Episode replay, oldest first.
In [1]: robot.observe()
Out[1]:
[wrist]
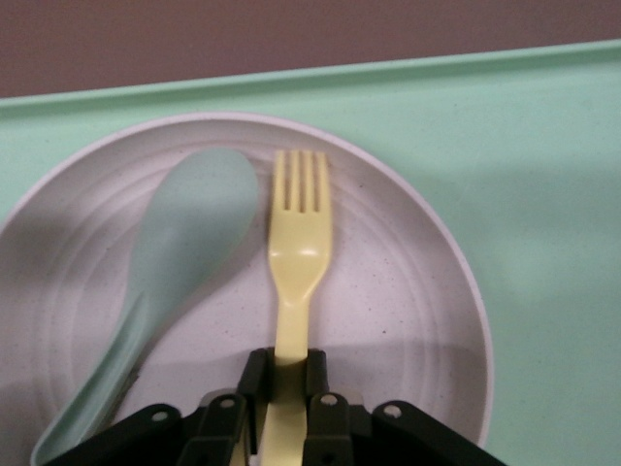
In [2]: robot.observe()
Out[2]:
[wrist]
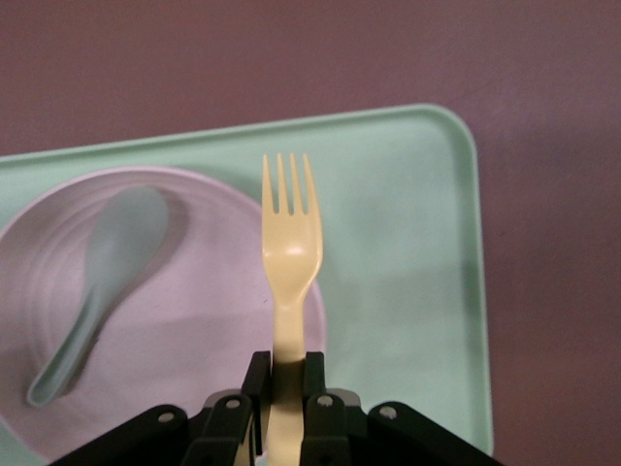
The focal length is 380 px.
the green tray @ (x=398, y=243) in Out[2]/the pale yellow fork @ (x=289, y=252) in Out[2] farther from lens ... The green tray.
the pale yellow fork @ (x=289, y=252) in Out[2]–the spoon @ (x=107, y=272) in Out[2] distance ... 12.8 centimetres.
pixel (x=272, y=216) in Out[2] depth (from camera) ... 16.4 centimetres.
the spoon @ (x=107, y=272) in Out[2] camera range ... 22.1 centimetres.
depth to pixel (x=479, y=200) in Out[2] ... 24.4 centimetres.
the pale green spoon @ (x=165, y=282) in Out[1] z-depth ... 14.0 centimetres.
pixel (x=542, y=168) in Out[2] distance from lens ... 24.4 centimetres.
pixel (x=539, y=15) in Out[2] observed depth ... 23.0 centimetres.
